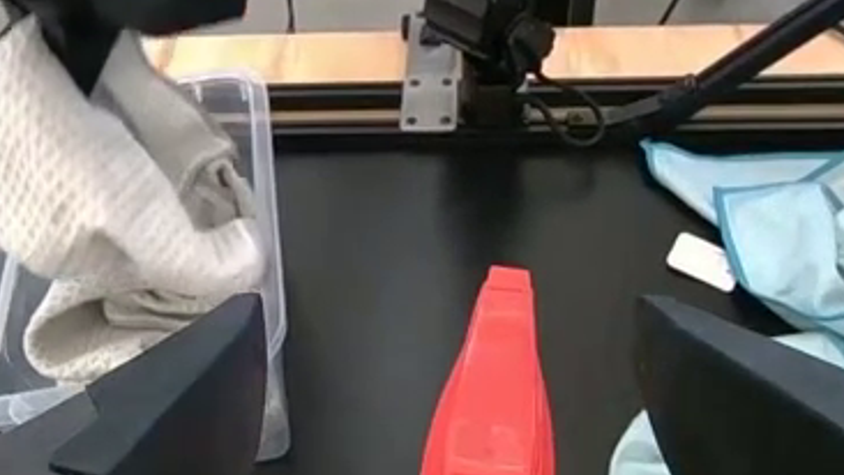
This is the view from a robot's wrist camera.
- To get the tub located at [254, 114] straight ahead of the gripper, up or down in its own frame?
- down
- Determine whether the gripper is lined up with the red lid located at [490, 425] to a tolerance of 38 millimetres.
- no
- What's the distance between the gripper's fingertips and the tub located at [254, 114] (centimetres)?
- 42.0 centimetres
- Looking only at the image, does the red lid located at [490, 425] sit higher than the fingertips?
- no
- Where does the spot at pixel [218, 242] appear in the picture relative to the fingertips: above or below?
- above
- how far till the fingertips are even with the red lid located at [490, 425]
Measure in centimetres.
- 7.9 centimetres
